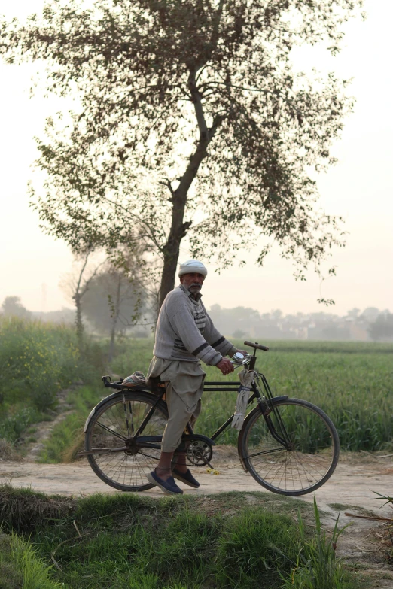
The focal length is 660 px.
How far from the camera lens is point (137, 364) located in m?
29.9

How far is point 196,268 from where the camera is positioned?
6.73 m

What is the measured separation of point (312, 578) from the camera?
4.93m

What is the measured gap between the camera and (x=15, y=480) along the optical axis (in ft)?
28.0

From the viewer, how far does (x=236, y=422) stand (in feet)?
22.8

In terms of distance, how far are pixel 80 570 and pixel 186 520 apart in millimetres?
1073

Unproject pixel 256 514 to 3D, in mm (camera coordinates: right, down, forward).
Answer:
(533, 1957, 5871)

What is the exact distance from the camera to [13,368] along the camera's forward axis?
20.7 m

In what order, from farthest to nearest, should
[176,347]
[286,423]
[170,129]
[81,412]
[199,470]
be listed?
[81,412] → [170,129] → [286,423] → [199,470] → [176,347]

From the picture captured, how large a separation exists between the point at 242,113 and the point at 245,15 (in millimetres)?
1987

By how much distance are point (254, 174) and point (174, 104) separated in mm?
2422

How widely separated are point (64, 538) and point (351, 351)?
58440mm

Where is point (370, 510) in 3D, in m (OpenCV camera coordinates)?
(1.71, 2.11, 6.45)

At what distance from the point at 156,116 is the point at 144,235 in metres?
2.66

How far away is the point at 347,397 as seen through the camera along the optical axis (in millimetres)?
15039

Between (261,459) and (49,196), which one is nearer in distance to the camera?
(261,459)

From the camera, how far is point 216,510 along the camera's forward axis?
622 cm

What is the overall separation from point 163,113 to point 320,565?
11464 mm

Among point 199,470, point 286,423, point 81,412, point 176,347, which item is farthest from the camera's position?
point 81,412

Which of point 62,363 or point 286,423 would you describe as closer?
point 286,423

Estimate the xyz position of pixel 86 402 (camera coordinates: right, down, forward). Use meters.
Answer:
(-3.41, 3.33, 20.39)

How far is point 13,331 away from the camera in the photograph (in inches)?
1021
